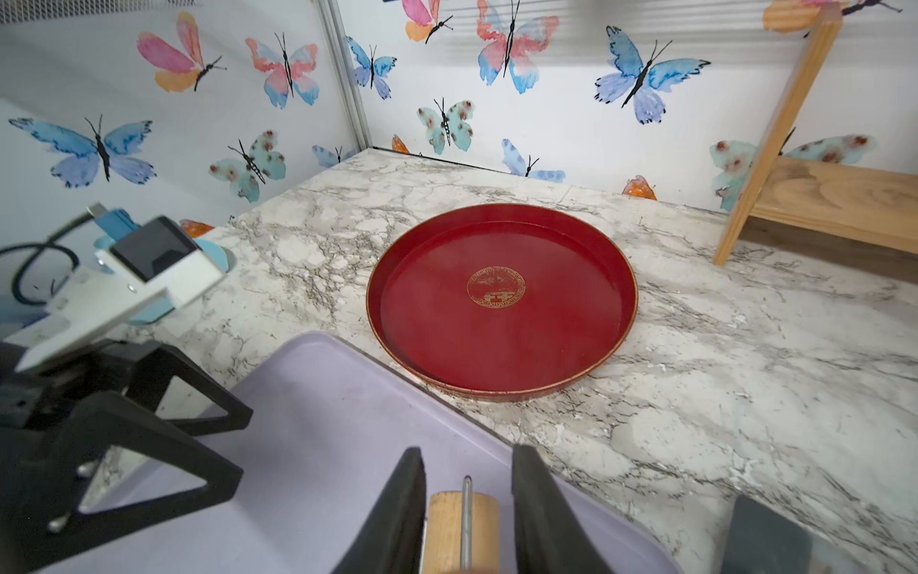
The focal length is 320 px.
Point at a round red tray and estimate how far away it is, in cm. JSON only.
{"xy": [502, 292], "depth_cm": 38.3}
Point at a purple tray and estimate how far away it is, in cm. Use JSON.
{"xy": [339, 417], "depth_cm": 28.6}
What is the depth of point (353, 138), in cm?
82.8
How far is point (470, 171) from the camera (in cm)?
64.8
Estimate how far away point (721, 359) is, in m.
0.297
